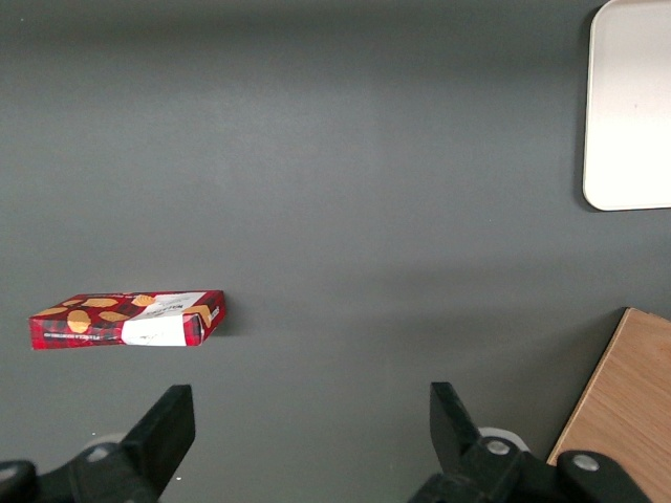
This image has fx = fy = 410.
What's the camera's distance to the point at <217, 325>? 22.8 inches
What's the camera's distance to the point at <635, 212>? 22.0 inches
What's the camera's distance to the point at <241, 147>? 21.5 inches
